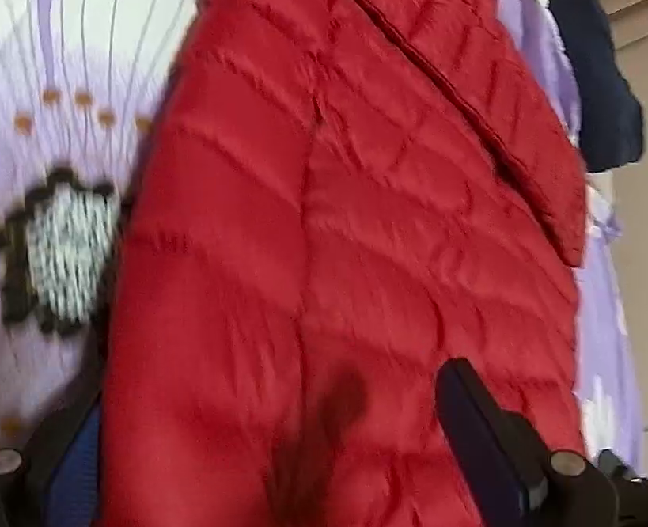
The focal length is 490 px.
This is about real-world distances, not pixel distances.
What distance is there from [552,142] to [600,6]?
0.440 meters

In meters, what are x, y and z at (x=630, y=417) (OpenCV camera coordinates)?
(0.481, 0.244, 0.629)

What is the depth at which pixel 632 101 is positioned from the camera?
64.1cm

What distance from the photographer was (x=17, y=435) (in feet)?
0.275

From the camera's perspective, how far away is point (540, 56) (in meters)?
0.542

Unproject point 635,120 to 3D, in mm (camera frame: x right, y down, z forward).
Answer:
(514, -224, 656)

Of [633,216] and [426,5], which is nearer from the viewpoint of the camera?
[426,5]

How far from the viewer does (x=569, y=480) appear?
0.229 feet

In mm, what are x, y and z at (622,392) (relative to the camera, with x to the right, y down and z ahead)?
(430, 189, 590)

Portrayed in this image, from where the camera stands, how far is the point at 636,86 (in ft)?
3.869

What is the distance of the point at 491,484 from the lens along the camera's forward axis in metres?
0.083

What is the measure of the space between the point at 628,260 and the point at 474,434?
1263 mm

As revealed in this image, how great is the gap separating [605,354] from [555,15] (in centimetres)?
46.3

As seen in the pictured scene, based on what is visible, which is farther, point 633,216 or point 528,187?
point 633,216

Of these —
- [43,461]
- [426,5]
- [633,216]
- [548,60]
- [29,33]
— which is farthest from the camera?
[633,216]

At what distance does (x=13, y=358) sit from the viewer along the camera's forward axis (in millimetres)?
87

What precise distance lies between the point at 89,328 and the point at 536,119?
326mm

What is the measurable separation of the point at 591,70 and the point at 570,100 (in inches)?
2.39

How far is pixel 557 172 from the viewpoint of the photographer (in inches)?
13.24

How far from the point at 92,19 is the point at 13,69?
27 mm

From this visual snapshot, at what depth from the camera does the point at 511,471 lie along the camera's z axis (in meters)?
0.077

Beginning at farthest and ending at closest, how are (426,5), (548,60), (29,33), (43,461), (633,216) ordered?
(633,216) > (548,60) > (426,5) > (29,33) > (43,461)
